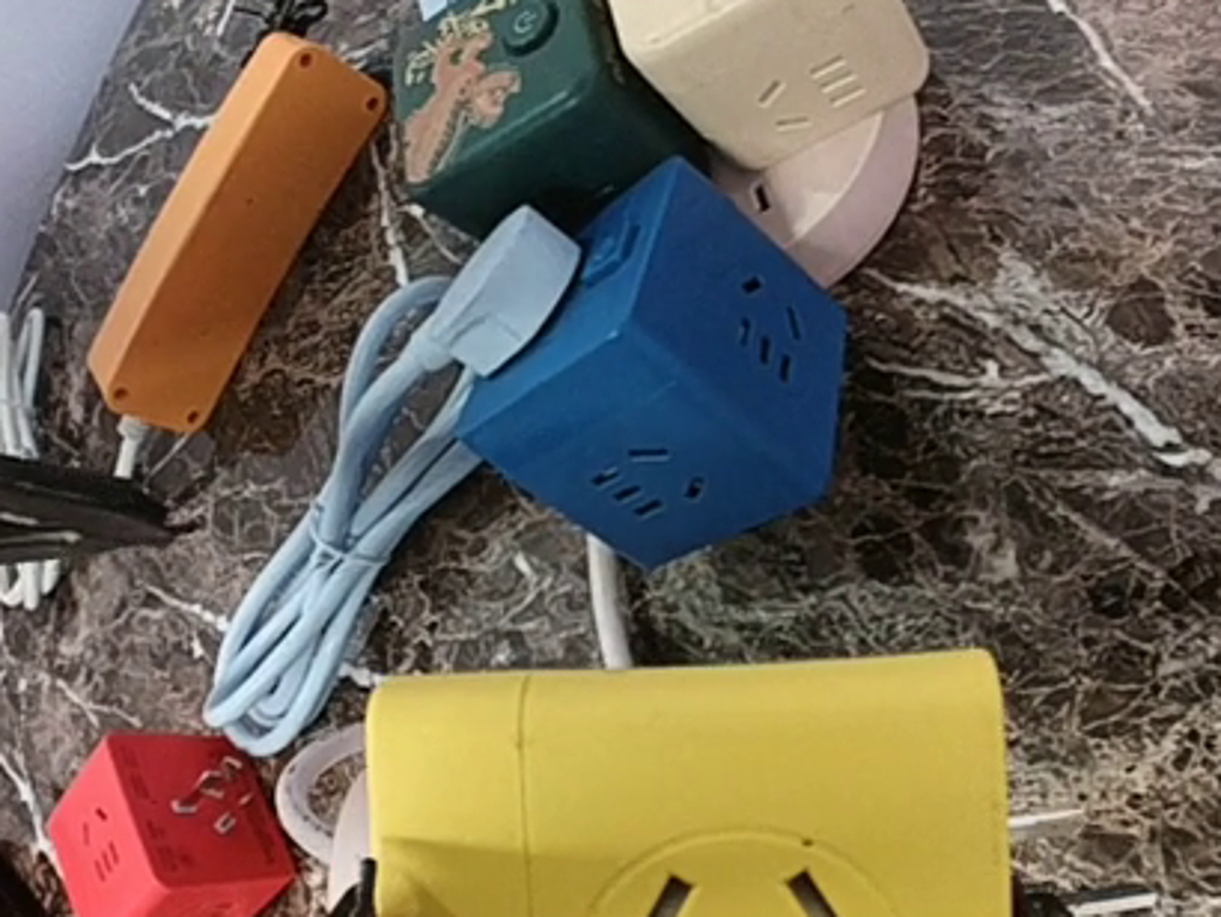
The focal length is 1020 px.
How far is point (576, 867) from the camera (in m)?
0.08
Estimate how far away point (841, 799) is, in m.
0.08
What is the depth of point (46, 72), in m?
0.51
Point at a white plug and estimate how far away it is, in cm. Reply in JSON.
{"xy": [763, 16], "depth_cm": 20.0}
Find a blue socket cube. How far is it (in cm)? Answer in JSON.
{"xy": [671, 415], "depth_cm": 19.9}
